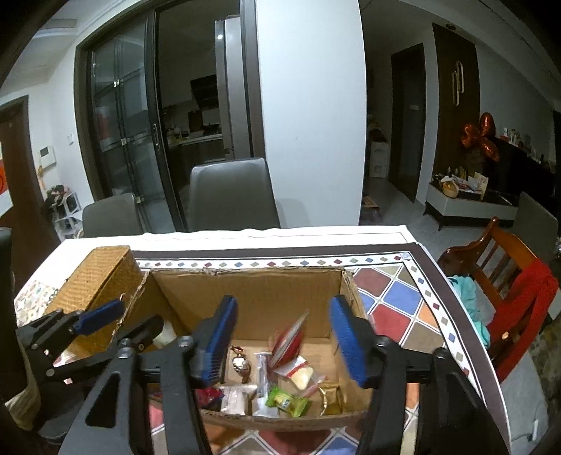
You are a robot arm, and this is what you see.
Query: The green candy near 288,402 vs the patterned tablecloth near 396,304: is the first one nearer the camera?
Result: Yes
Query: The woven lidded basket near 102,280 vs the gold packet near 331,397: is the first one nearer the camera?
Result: No
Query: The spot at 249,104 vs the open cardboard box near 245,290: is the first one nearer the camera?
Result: No
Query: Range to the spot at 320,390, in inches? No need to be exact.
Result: Looks like 9in.
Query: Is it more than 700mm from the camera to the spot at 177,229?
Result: Yes
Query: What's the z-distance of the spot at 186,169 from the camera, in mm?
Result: The camera is 3142mm from the spot at 186,169.
